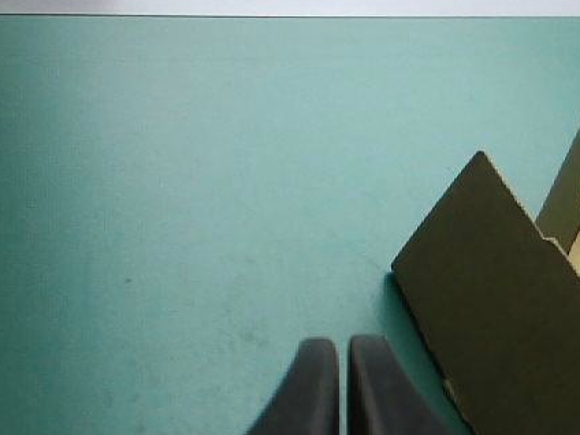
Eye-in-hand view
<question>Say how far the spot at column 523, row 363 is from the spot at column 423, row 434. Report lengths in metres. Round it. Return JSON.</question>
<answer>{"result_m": 0.25}</answer>
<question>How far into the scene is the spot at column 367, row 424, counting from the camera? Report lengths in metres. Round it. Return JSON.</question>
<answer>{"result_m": 0.09}</answer>
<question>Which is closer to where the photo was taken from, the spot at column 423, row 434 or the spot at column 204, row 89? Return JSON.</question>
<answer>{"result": "spot at column 423, row 434"}</answer>
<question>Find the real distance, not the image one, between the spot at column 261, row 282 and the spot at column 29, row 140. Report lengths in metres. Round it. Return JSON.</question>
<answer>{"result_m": 0.17}</answer>
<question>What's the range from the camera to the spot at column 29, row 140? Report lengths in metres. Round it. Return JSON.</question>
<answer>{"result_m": 0.44}</answer>
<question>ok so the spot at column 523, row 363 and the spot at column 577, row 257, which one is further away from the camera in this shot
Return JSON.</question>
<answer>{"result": "spot at column 577, row 257"}</answer>
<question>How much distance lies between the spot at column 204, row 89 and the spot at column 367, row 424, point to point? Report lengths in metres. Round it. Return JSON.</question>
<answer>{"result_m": 0.43}</answer>
